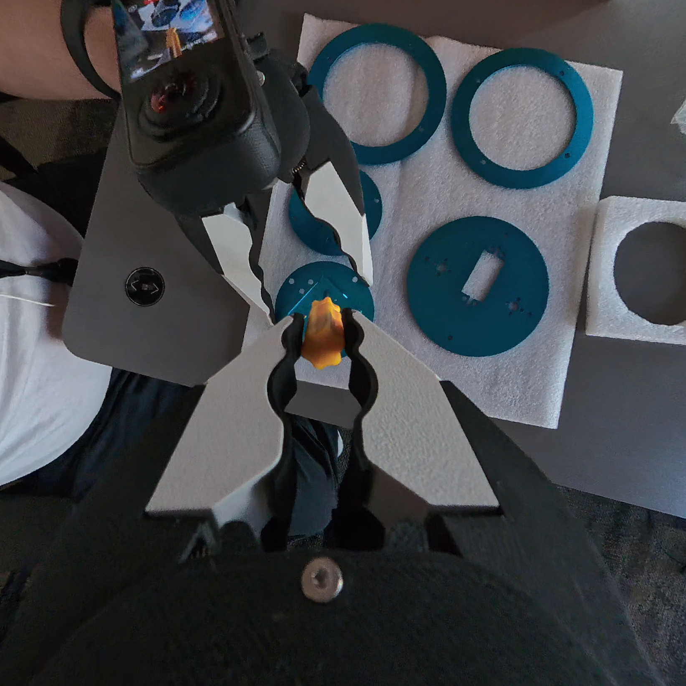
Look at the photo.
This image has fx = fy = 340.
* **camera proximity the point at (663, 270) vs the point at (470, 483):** point at (470, 483)
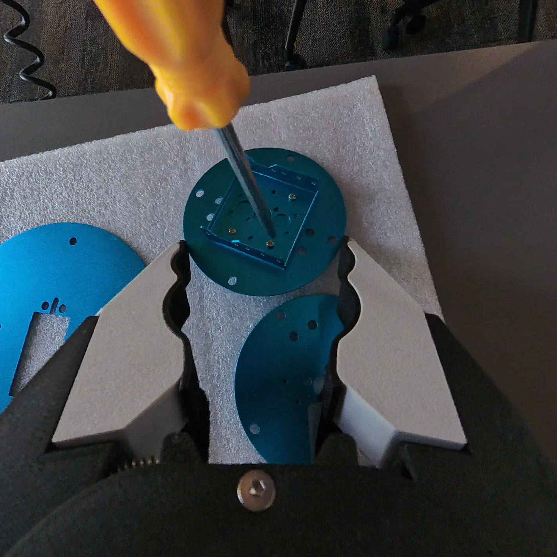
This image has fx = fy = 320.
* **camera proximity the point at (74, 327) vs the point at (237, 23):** point at (74, 327)
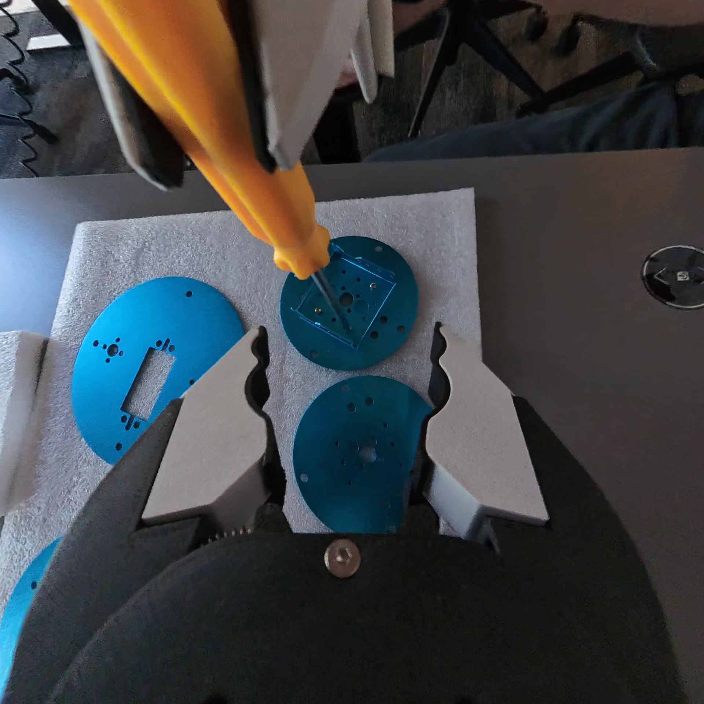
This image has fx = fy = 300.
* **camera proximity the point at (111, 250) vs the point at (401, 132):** point at (111, 250)
